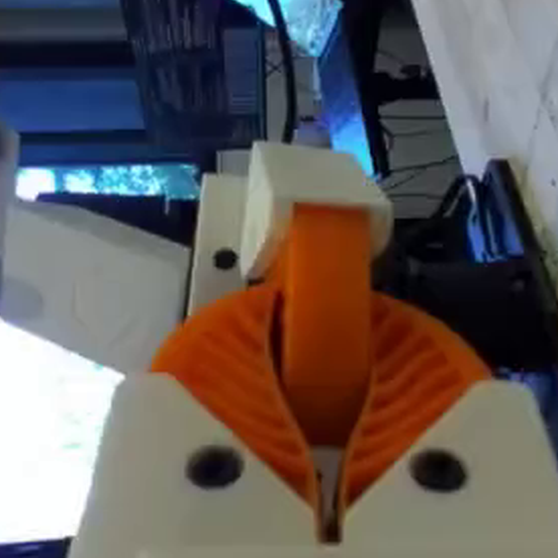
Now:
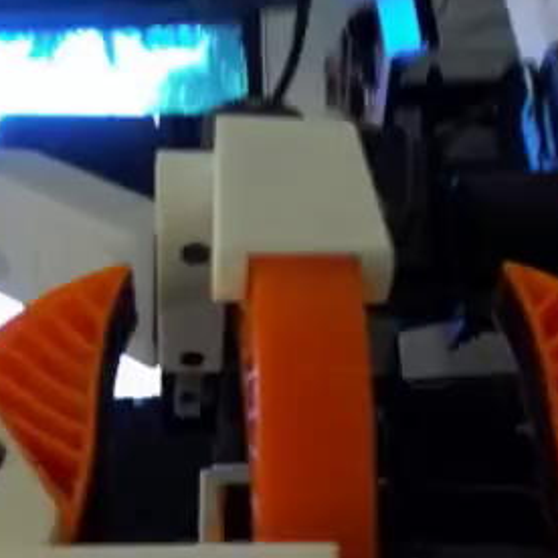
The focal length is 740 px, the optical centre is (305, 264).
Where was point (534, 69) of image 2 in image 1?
[477, 182]
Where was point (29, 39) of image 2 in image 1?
out of view
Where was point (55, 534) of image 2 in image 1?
on the gripper
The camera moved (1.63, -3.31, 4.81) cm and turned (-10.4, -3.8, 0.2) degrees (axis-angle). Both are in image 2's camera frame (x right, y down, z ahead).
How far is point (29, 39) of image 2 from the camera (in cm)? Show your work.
In image 1: out of view, so can't triangulate
Depth ≈ 319.1 cm
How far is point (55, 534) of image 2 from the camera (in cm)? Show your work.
In image 1: it moves with the camera, so can't triangulate
Depth ≈ 10.3 cm
